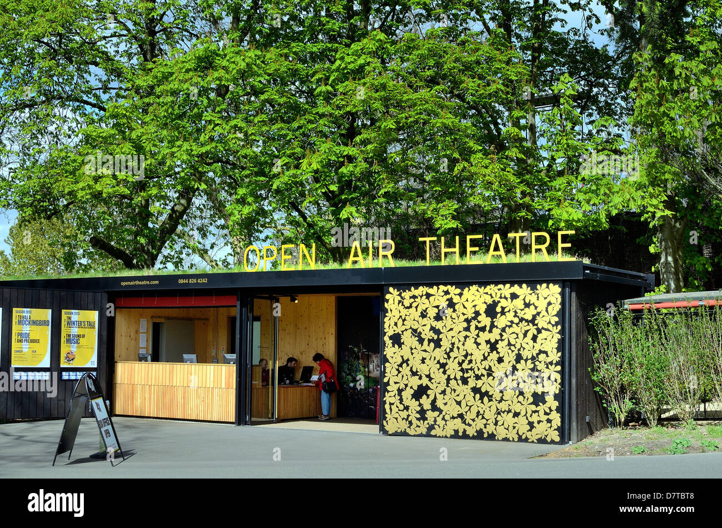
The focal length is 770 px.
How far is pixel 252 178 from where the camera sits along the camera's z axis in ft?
84.5

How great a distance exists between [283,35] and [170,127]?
17.5 ft

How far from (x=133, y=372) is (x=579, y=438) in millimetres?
10648

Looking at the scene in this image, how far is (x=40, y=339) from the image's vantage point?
17250mm

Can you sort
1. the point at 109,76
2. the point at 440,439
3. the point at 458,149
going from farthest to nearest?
the point at 109,76 > the point at 458,149 > the point at 440,439

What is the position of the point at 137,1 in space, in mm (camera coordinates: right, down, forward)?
(-8411, -9853, 28891)

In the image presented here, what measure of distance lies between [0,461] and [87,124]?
19.2 m

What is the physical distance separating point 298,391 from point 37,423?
5.75 meters

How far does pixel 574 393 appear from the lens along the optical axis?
1291cm

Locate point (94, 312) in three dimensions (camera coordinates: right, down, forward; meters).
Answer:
(-6.38, 1.16, 18.34)

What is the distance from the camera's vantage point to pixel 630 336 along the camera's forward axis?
44.6ft

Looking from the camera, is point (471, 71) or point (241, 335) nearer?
point (241, 335)

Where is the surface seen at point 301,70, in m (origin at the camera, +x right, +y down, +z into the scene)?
(-2.00, -6.46, 25.72)

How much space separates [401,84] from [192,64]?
7.25 metres

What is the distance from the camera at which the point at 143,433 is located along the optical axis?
14.9 meters

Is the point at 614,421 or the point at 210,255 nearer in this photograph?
the point at 614,421

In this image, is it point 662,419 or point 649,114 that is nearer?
point 662,419

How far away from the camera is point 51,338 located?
17.4 m

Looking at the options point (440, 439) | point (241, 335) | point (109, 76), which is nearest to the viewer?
point (440, 439)

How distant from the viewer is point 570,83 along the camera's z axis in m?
24.0

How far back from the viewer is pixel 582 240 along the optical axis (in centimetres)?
2867

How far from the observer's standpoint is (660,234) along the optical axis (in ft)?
82.6

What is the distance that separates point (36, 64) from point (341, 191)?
39.0 ft
